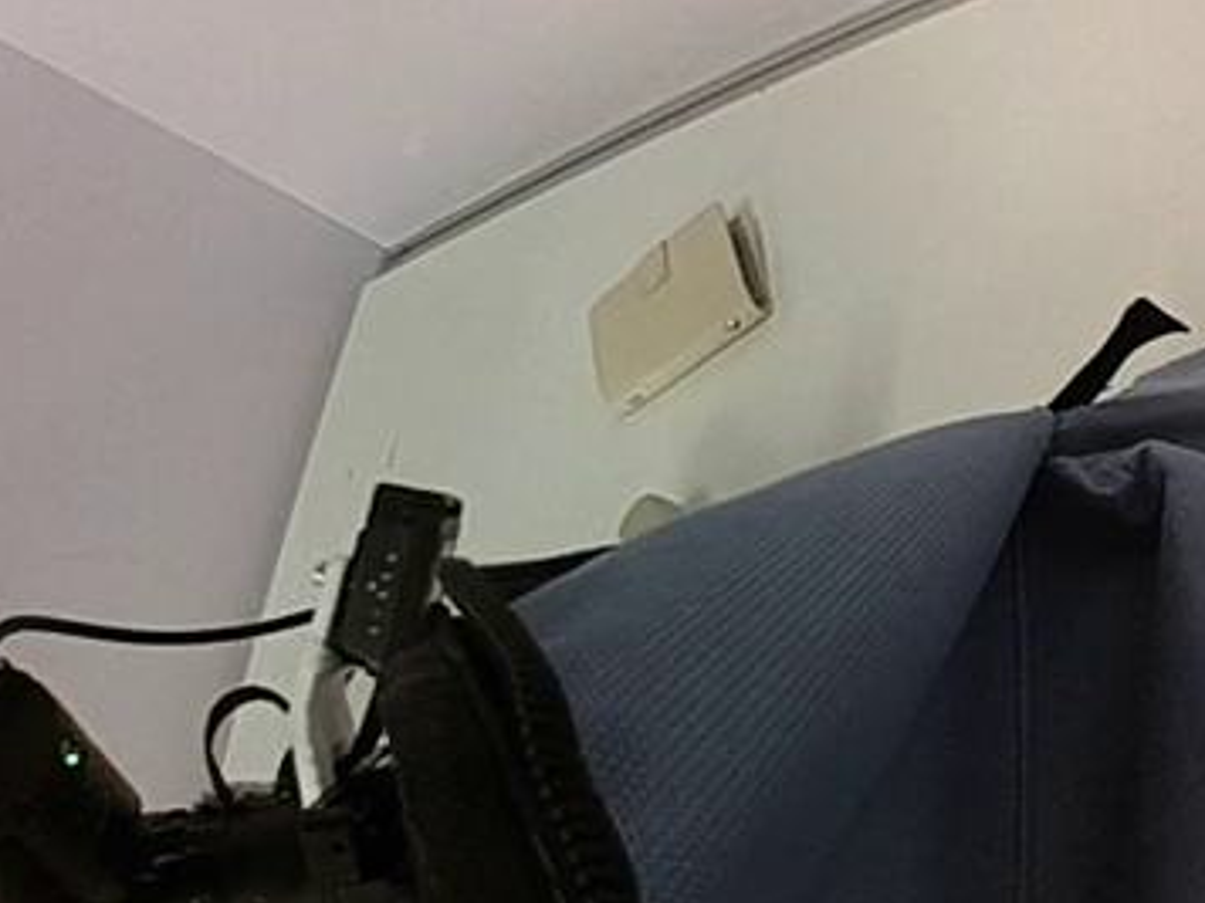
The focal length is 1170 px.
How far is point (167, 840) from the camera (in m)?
0.308
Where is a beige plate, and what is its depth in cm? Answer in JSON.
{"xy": [682, 302], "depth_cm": 59.6}
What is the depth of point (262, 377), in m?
0.954
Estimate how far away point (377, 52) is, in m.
0.764
